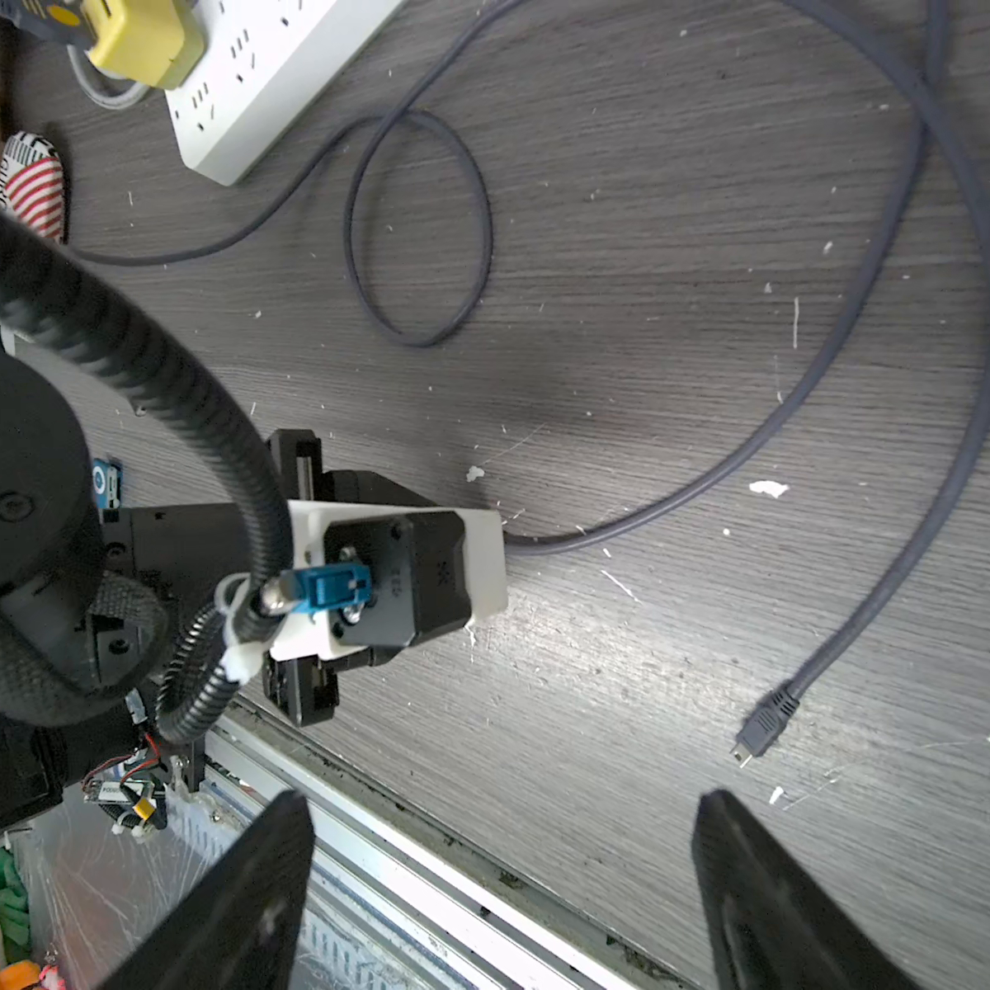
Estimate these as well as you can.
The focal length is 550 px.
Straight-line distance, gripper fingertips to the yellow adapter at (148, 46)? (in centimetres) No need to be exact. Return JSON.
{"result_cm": 39}

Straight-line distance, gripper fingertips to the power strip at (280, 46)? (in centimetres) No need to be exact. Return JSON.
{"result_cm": 35}

